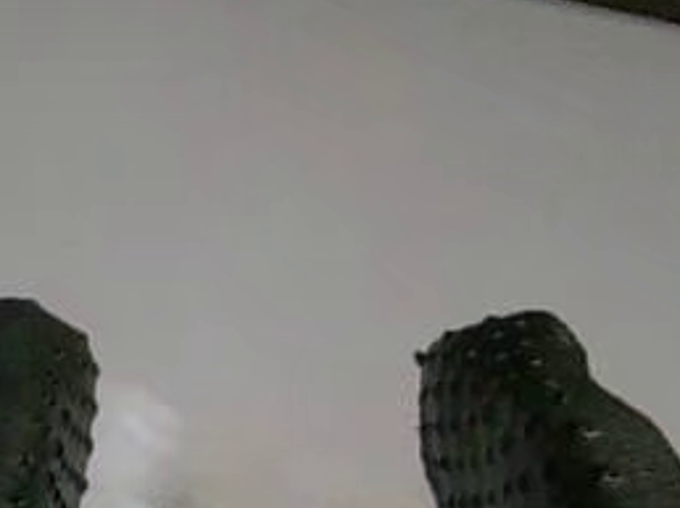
What's the depth to the point at x=25, y=430?
Options: 22 millimeters | 135 millimeters | 40 millimeters | 73 millimeters
73 millimeters
Could you check if the point at x=591, y=472 is closer to the camera than 30 millimeters?
Options: Yes | No
No
Give me the depth of the point at x=575, y=404.
Options: 146 millimeters | 48 millimeters | 84 millimeters
84 millimeters
Depth estimate for the point at x=38, y=377, please.
Options: 169 millimeters | 81 millimeters | 39 millimeters
81 millimeters
Depth estimate for the point at x=538, y=340, please.
Options: 45 millimeters | 94 millimeters | 196 millimeters
94 millimeters
